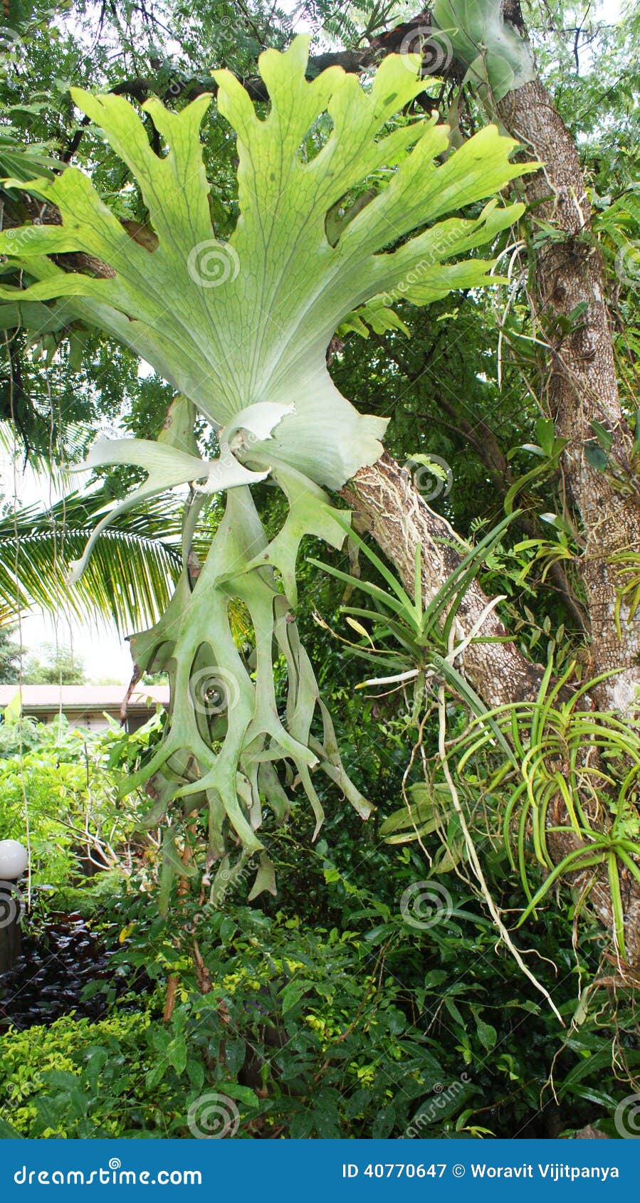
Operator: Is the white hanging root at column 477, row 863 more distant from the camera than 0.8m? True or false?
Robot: True
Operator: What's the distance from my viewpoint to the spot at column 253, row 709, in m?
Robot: 1.54m
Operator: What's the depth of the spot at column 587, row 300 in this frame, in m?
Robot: 1.73m
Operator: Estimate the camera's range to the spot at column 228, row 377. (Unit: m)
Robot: 1.54m
